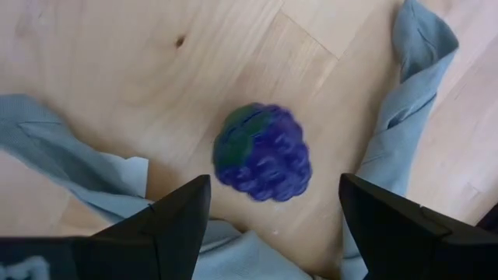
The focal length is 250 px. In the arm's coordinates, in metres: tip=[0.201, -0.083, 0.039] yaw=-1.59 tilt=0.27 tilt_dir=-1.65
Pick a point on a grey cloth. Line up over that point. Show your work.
Grey cloth: pixel (74, 168)
Where the gripper would land: (272, 181)
Gap right in the picture ≈ -0.087 m
Gap up in the picture ≈ 0.002 m
Picture right, in the arm's axes = (cos(yaw), sin(yaw)) = (cos(-1.59), sin(-1.59)) = (-0.019, -1.000)
Picture up, in the arm's axes = (-sin(yaw), cos(yaw)) = (1.000, -0.019)
Move = gap right × picture right + gap up × picture up = -0.087 × (-0.019, -1.000) + 0.002 × (1.000, -0.019) = (0.004, 0.087) m
Goal = tip + move = (0.201, -0.083) + (0.004, 0.087) = (0.205, 0.004) m
Distance to move = √(0.004² + 0.087²) = 0.087 m
Lined up before the move (within 0.02 m)? 0.087 ≥ 0.02, so no
